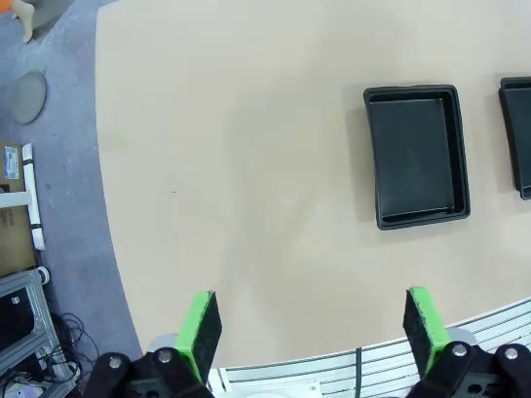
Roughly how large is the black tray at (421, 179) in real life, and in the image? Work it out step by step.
Real size ≈ 18.7 cm
Opposite edges: (410, 88), (424, 223)
Apparent size = sqrt((424 - 410)^2 + (223 - 88)^2) = 136 px
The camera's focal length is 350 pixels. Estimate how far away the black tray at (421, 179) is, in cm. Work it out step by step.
Depth = focal length * real size / apparent size = 350 * 18.7 / 136 = 48.1 cm
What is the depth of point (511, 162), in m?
0.499
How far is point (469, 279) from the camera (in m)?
0.501
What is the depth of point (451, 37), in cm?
48.5
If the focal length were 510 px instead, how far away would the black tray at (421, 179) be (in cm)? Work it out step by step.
Depth = focal length * real size / apparent size = 510 * 18.7 / 136 = 70.1 cm
